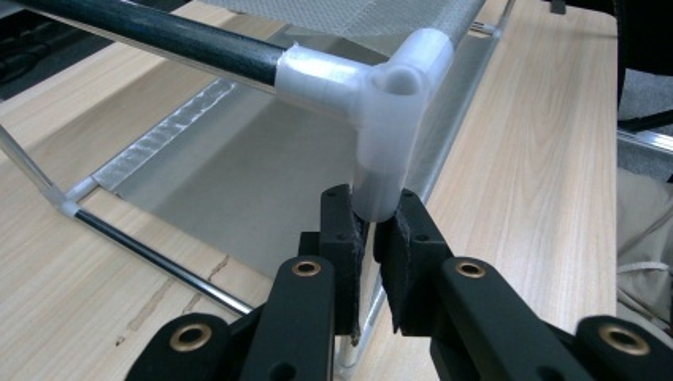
<question>What's the camera depth reading for the white plastic corner joint at <388, 102>?
Options: 10 cm | 7 cm | 4 cm</question>
<answer>7 cm</answer>
<question>Out of the spot at pixel <354, 116> and the spot at pixel <176, 297>, which one is the farther away?
Options: the spot at pixel <354, 116> | the spot at pixel <176, 297></question>
<answer>the spot at pixel <176, 297></answer>
<question>Estimate the distance between the camera and the spot at pixel <134, 97>.
Options: 23 cm | 14 cm | 8 cm | 38 cm</question>
<answer>38 cm</answer>
<question>Could you work out the distance between the spot at pixel <388, 151> and the spot at pixel <354, 116>? Round it.</question>
<answer>1 cm</answer>
<question>Given the spot at pixel <388, 151> and the spot at pixel <43, 111>, return the one closer to the camera.
Options: the spot at pixel <43, 111> | the spot at pixel <388, 151></question>
<answer>the spot at pixel <388, 151></answer>
<question>Kindly provide the distance between the spot at pixel <134, 97> and the white plastic corner joint at <388, 102>.
Options: 27 cm | 40 cm</question>
<answer>40 cm</answer>
<question>Which of these two is further from the camera: the spot at pixel <392, 86>, the spot at pixel <572, 292>?
Options: the spot at pixel <572, 292> | the spot at pixel <392, 86></question>
<answer>the spot at pixel <572, 292></answer>
